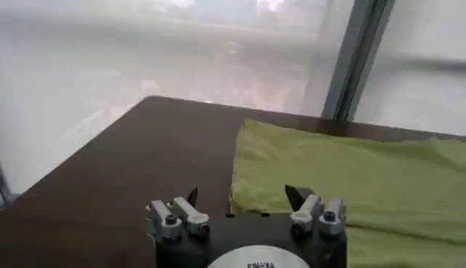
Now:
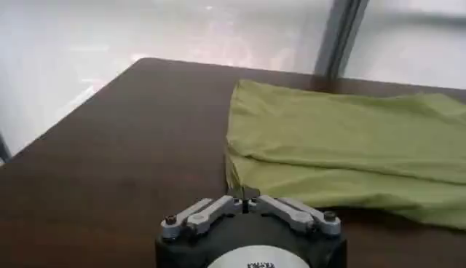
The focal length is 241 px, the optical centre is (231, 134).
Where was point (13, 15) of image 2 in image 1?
[27, 48]
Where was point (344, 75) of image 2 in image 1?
[354, 119]
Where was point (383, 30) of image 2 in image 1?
[392, 76]
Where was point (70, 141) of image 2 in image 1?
[61, 194]
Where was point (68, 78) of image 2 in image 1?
[73, 109]
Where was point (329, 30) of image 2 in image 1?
[338, 74]
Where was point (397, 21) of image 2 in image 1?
[406, 68]
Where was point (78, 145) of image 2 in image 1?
[68, 199]
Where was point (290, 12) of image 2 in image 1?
[299, 55]
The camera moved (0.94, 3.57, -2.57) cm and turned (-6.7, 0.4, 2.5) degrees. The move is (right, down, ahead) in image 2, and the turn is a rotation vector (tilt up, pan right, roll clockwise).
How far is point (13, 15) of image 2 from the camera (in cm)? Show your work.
In image 1: (27, 48)
Lens distortion: small
With the camera's turn undone = (27, 48) rotated by (6.7, -0.4, -2.5) degrees = (10, 24)
Shift in y = 24 − 15 = 9 px, too small to triangulate
Estimated depth ≈ 69.8 cm
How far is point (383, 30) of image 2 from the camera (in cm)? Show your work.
In image 1: (392, 76)
Lens distortion: small
With the camera's turn undone = (392, 76) rotated by (6.7, -0.4, -2.5) degrees = (392, 38)
Shift in x = 392 − 383 = 9 px, too small to triangulate
Estimated depth ≈ 68.5 cm
